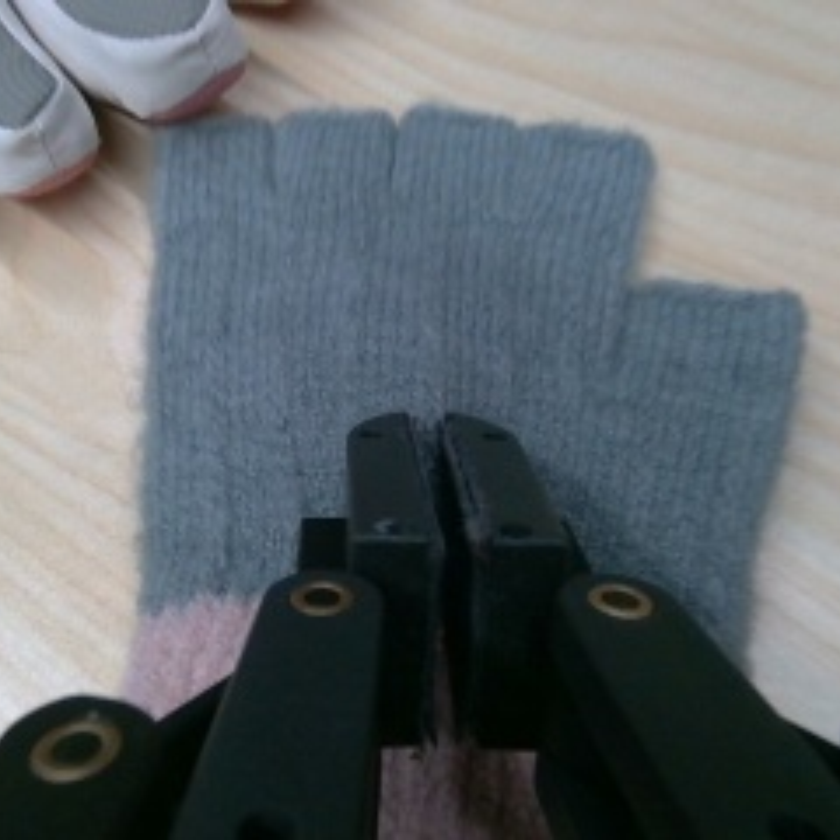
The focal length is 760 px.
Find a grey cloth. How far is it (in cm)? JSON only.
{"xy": [393, 260], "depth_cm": 13.2}
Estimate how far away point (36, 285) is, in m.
0.15
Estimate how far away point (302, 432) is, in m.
0.11
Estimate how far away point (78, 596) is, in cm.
12.2
